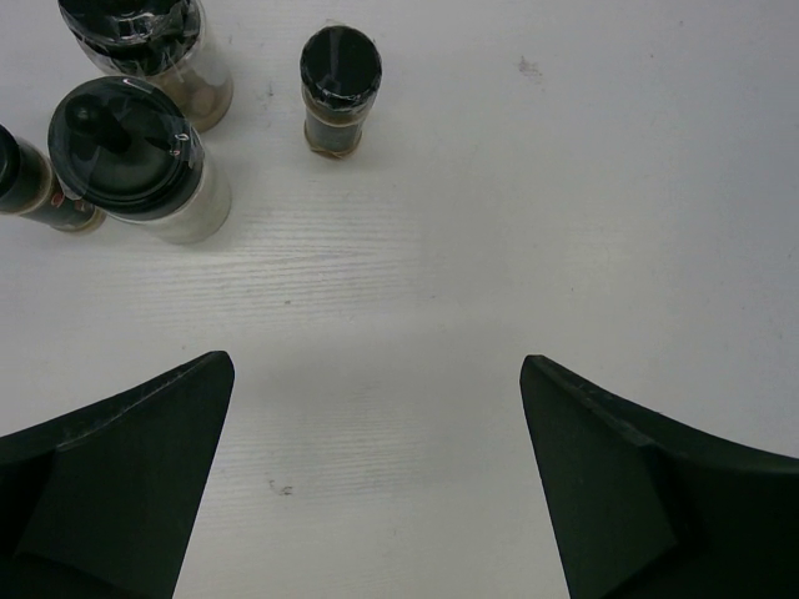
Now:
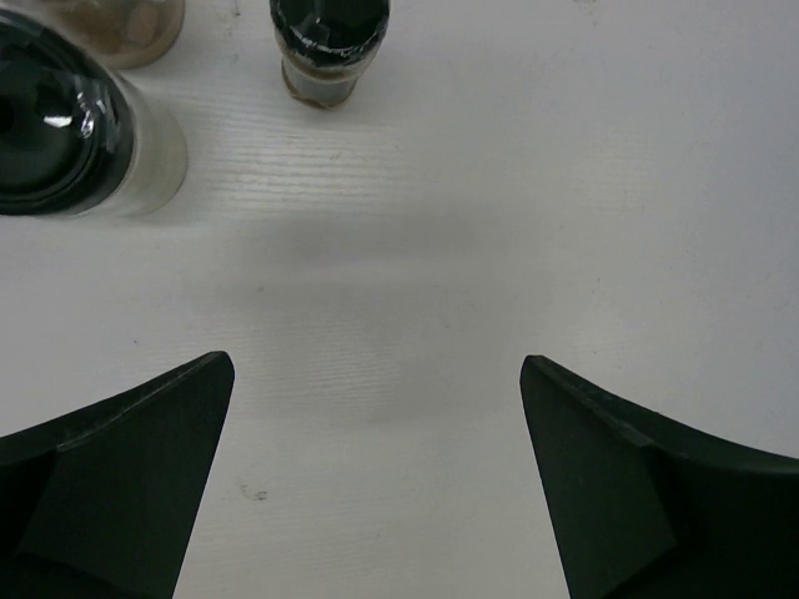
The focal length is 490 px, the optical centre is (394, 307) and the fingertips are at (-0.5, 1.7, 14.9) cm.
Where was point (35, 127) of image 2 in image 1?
[144, 149]
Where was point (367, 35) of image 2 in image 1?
[367, 86]
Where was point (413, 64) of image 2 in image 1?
[403, 125]
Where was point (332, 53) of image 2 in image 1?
[343, 98]
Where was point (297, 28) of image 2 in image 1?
[319, 83]
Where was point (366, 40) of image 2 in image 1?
[366, 90]
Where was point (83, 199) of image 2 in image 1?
[167, 202]
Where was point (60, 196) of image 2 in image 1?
[151, 197]
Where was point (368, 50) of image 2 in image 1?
[368, 96]
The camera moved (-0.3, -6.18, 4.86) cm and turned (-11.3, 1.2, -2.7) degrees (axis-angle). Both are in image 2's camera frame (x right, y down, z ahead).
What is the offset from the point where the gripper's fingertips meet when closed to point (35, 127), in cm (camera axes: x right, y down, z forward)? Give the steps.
In image 1: (144, 149)
Lens distortion: small
Without the rotation = (144, 149) rotated by (11.3, -1.2, 2.7) degrees = (118, 17)
Parallax in y = 17 − 127 = -110 px
Pixels from centre = 17 − 307 = -290 px
Depth = (focal length × move down − pixels from centre × move ahead) ÷ parallax = (490 × (-6.18) − (-290) × 4.86) ÷ (-110) = (-3028.2 − (-1409.4)) ÷ (-110) = -1618.8 ÷ (-110) = 14.7 cm
Right of the camera ≈ -10.9 cm
Down from the camera ≈ -5.5 cm
Offset = (right, down, depth) − fingertips = (-10.9, -5.5, 14.7) − (-0.5, 1.7, 14.9) = (-10.4, -7.2, -0.2) cm
Would closing now pinch that exact spot? no
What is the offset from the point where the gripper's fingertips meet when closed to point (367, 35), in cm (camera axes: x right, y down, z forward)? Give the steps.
In image 1: (367, 86)
Lens distortion: small
Without the rotation = (367, 86) rotated by (11.3, -1.2, 2.7) degrees = (367, -45)
Parallax in y = -45 − 35 = -80 px
Pixels from centre = -45 − 307 = -352 px
Depth = (focal length × move down − pixels from centre × move ahead) ÷ parallax = (490 × (-6.18) − (-352) × 4.86) ÷ (-80) = (-3028.2 − (-1710.72)) ÷ (-80) = -1317.48 ÷ (-80) = 16.5 cm
Right of the camera = (x − centre x) × depth ÷ focal length = (367 − 394) × 16.5 ÷ 490 = -0.9 cm
Down from the camera = (y − centre y) × depth ÷ focal length = (35 − 307) × 16.5 ÷ 490 = -9.2 cm
Offset = (right, down, depth) − fingertips = (-0.9, -9.2, 16.5) − (-0.5, 1.7, 14.9) = (-0.4, -10.9, 1.6) cm
Would closing now pinch that exact spot? no
